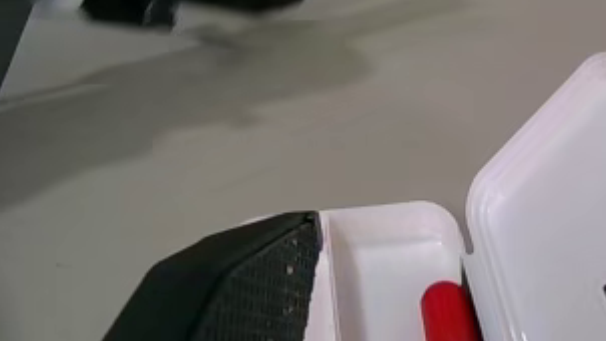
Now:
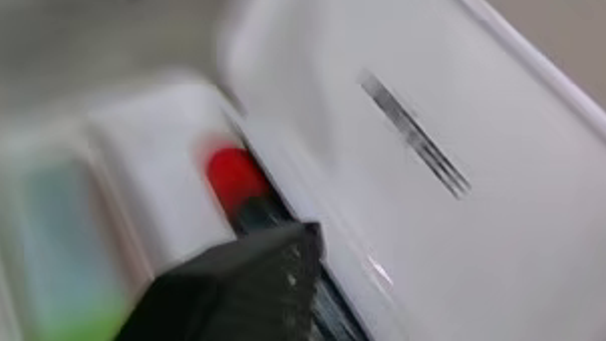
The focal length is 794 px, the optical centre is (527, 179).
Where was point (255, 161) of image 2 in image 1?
[473, 310]
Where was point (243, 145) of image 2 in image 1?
[464, 287]
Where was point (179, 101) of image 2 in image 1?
[422, 229]
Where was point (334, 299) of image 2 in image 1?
out of view
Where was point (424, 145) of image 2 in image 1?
out of view
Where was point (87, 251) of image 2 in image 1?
out of view
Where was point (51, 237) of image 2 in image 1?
out of view
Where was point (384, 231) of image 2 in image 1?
out of view
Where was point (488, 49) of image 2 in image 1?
out of view
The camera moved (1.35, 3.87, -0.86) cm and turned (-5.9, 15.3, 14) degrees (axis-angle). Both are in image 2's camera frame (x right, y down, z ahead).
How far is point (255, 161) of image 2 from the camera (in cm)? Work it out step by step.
Match in image 1: (473, 310)
Lens distortion: small
Without the rotation = (473, 310) rotated by (5.9, -15.3, -14) degrees = (280, 268)
Parallax in y = 268 - 161 = 107 px
Pixels from centre = 268 - 179 = 89 px
Depth = (focal length × move down - pixels from centre × move ahead) / parallax = (794 × 3.87 - 89 × (-0.86)) / 107 = (3072.78 - (-76.54)) / 107 = 3149.32 / 107 = 29.4 cm
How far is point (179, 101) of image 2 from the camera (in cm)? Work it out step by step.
Match in image 1: (422, 229)
Lens distortion: small
Without the rotation = (422, 229) rotated by (5.9, -15.3, -14) degrees = (202, 201)
Parallax in y = 201 - 101 = 100 px
Pixels from centre = 201 - 179 = 22 px
Depth = (focal length × move down - pixels from centre × move ahead) / parallax = (794 × 3.87 - 22 × (-0.86)) / 100 = (3072.78 - (-18.92)) / 100 = 3091.7 / 100 = 30.9 cm
